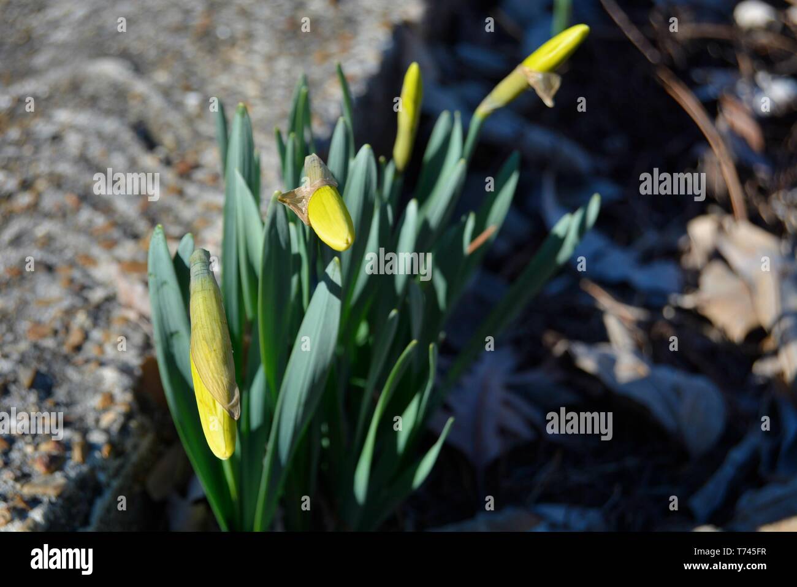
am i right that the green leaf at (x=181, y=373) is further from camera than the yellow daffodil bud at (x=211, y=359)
yes
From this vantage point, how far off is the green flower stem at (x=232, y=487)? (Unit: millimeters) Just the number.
379
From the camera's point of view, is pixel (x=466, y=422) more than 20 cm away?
yes
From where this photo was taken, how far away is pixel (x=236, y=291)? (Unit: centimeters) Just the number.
38.2
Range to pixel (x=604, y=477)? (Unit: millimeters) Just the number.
498
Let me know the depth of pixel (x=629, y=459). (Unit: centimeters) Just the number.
50.5
